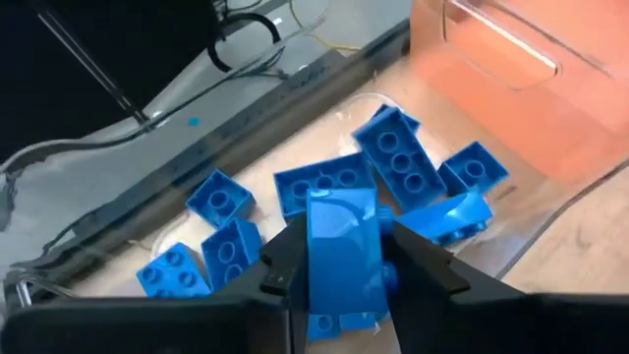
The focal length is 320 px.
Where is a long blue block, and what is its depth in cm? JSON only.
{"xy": [387, 141], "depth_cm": 20.7}
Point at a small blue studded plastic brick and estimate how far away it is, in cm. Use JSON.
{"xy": [473, 171], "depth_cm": 21.0}
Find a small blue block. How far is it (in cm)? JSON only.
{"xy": [230, 247], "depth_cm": 18.7}
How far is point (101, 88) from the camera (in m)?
1.097
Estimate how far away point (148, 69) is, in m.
1.160
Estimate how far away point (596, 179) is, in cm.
22.9
